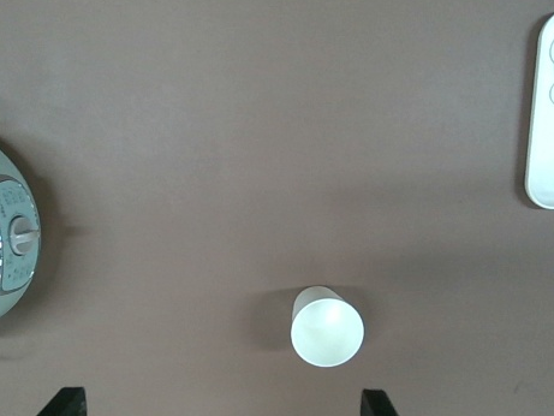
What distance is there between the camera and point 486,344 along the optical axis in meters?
0.590

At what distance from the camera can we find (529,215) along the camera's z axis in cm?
57.4

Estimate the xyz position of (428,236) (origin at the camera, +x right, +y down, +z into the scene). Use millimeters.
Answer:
(182, 35, 570)

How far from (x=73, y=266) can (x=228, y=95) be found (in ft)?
0.908

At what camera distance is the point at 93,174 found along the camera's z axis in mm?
541

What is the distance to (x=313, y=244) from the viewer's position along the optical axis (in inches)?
22.21

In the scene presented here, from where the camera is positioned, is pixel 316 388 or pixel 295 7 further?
pixel 316 388

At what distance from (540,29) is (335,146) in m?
0.260

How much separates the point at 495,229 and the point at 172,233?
390 millimetres

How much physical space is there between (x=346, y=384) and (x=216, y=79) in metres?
0.406

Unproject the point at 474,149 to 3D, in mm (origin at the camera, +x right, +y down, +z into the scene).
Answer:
(230, -67, 561)

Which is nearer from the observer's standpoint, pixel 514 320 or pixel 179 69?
pixel 179 69

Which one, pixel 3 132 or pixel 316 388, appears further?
pixel 316 388

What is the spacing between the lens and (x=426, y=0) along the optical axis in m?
0.539

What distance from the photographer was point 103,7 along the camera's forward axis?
0.520 meters

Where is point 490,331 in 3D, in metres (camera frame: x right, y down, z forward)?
(0.268, 0.155, 0.588)

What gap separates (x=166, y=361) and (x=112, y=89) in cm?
33.5

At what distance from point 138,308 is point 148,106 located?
0.797 ft

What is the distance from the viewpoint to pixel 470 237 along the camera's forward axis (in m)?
0.573

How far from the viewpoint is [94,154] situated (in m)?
0.538

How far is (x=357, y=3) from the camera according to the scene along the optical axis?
53.5cm
